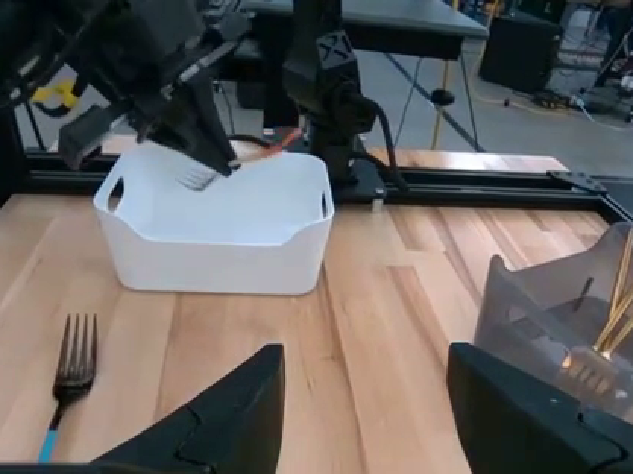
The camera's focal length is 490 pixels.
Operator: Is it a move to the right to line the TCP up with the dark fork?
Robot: No.
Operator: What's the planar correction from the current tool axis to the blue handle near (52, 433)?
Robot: Left: 18.4 cm and down: 14.5 cm.
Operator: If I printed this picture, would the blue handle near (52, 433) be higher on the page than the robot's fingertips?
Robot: No.
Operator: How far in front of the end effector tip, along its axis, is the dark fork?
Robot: Around 22.6 cm.
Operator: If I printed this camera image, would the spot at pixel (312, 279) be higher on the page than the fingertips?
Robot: Yes.
